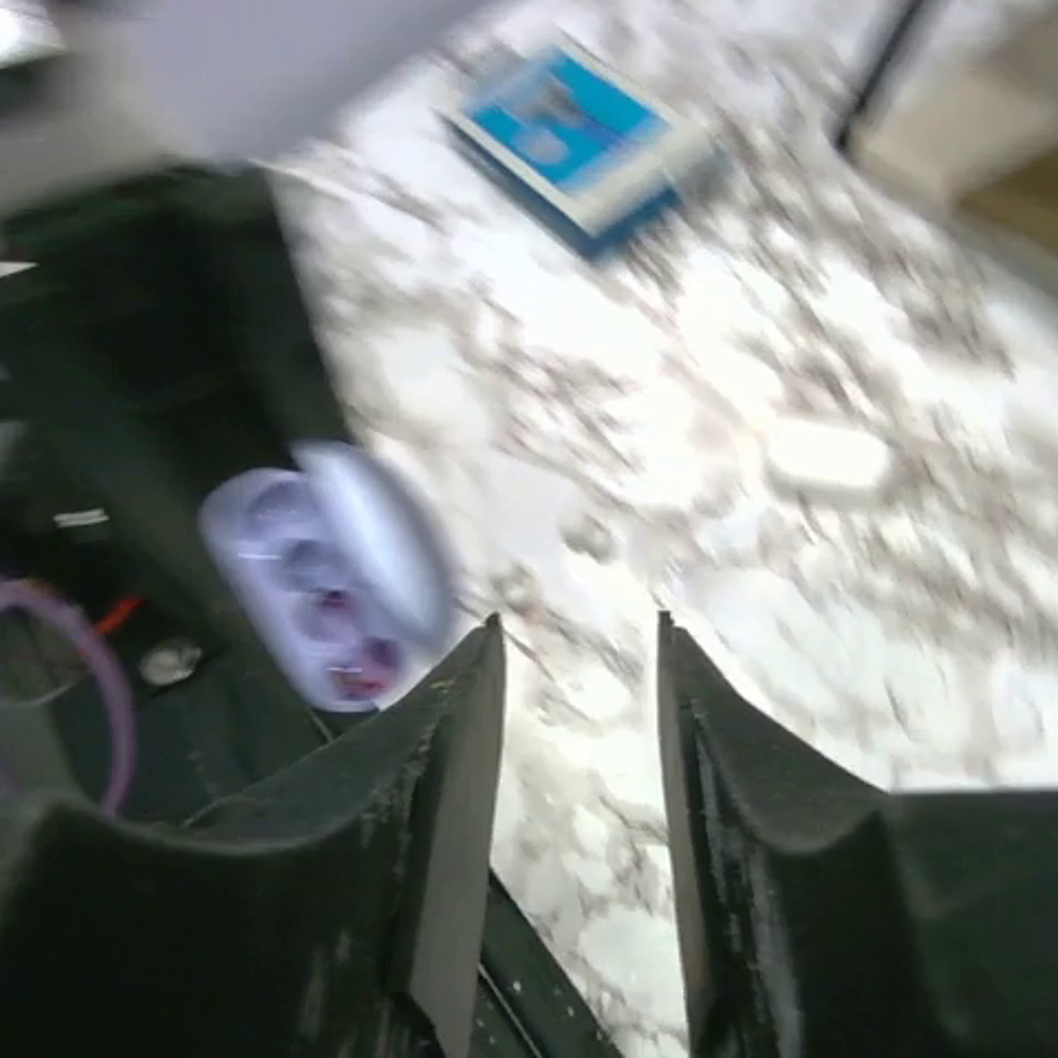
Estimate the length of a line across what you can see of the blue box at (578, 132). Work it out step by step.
Real span ≈ 10.4 cm
Edge pixels: (523, 207), (621, 76)
Apparent span = sqrt((621 - 523)^2 + (207 - 76)^2) = 164 px
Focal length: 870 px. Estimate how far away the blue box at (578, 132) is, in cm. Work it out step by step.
Depth = focal length * real span / apparent span = 870 * 10.4 / 164 = 55.2 cm
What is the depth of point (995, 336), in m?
0.442
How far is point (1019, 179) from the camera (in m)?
0.432
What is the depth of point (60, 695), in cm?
48.2
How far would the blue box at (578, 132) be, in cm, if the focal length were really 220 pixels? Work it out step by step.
Depth = focal length * real span / apparent span = 220 * 10.4 / 164 = 14.0 cm
